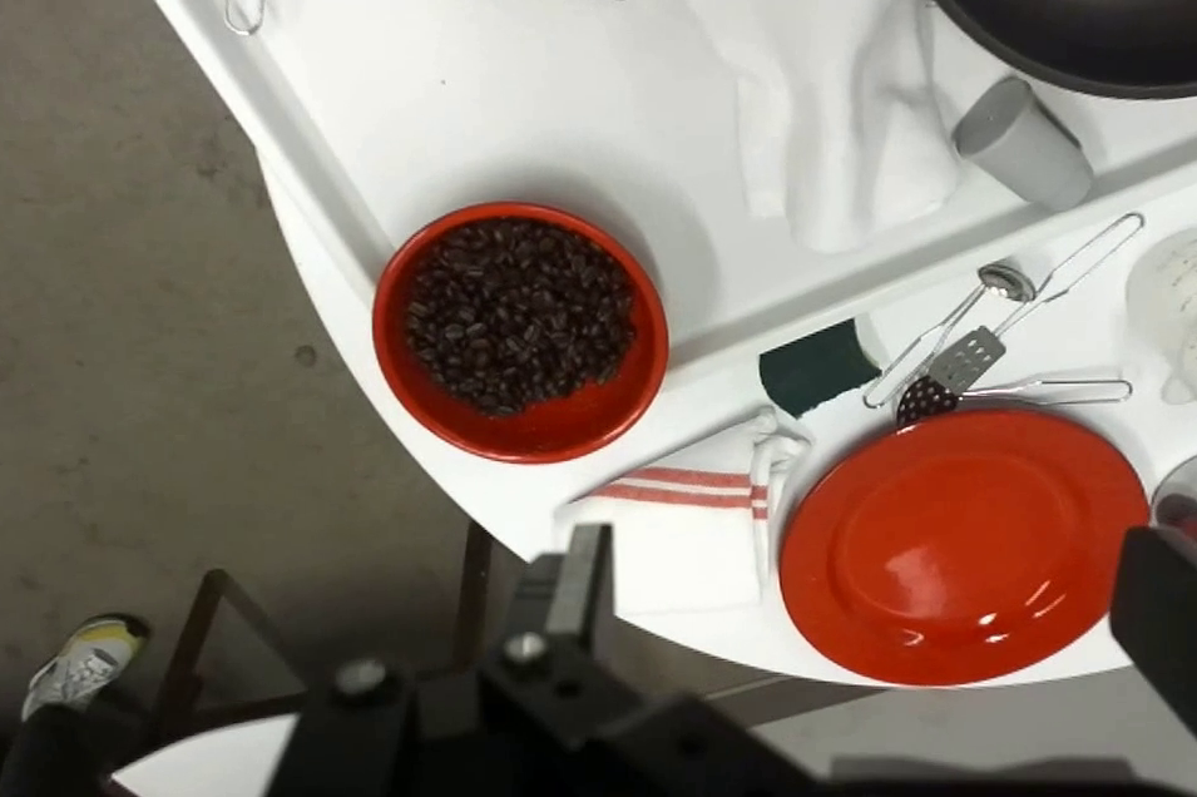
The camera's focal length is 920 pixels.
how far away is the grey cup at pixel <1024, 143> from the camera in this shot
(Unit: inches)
18.4 inches
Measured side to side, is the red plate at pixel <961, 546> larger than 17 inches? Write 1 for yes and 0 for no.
0
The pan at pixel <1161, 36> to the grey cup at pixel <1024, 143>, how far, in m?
0.082 metres
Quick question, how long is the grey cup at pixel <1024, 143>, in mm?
77 millimetres
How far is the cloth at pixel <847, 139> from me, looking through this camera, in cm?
47.5 centimetres
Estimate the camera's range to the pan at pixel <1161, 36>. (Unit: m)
0.457 metres
